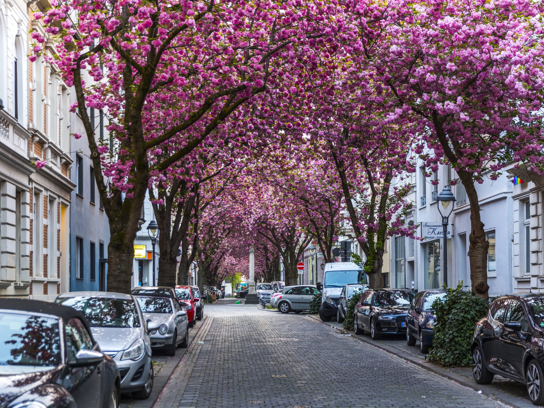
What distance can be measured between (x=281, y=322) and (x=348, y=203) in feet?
22.9

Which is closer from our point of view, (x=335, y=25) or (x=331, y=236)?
(x=335, y=25)

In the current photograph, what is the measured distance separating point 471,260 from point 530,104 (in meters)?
3.42

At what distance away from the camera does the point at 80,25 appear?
45.2 ft

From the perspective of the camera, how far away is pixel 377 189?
2957 centimetres

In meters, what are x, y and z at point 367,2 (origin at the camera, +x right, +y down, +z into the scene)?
(1.90, -4.00, 14.81)

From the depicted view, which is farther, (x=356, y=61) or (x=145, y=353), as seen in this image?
(x=356, y=61)

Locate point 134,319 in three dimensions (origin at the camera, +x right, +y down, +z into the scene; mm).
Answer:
(-2098, 1754, 11347)

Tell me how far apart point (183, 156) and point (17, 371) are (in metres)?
10.1

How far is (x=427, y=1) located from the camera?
14.1 metres

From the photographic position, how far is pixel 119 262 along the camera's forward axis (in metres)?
14.7

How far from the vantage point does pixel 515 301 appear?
11477 mm

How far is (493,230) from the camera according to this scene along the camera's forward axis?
25500 millimetres

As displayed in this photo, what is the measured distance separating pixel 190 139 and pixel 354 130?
13.5ft

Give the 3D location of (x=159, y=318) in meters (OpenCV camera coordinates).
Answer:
(-2.57, 2.62, 17.04)

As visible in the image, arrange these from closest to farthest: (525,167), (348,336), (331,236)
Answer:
(525,167) < (348,336) < (331,236)

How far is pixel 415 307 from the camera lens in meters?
18.7

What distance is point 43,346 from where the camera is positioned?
606 centimetres

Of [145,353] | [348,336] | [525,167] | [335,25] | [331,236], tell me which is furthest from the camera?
[331,236]

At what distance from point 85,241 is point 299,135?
1257cm

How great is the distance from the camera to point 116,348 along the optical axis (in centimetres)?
1016

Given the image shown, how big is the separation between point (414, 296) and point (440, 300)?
202 inches

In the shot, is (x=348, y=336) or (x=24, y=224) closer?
(x=24, y=224)
